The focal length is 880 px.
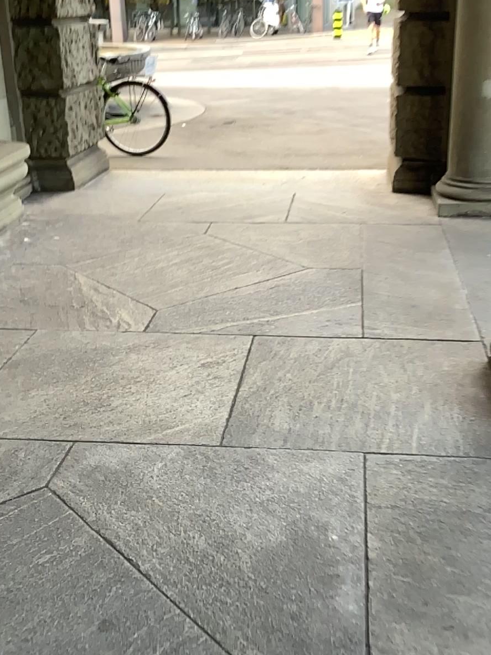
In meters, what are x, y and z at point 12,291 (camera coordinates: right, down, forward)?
(-1.19, -0.19, 4.54)

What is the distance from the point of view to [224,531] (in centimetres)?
255

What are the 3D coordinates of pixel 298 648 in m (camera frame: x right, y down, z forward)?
(0.13, 0.75, 2.11)

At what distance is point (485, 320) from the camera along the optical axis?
400 centimetres

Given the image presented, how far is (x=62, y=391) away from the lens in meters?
3.44

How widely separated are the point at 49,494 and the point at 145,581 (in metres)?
0.54

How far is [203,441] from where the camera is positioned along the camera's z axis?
10.0 ft

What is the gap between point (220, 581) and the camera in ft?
7.69

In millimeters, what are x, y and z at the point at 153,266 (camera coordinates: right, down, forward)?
(-505, -337, 4862)

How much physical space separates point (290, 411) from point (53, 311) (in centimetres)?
153

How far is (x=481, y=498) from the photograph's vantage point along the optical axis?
2670 mm

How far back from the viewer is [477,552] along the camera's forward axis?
242 cm

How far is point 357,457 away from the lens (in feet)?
9.59

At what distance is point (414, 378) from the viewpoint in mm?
3463
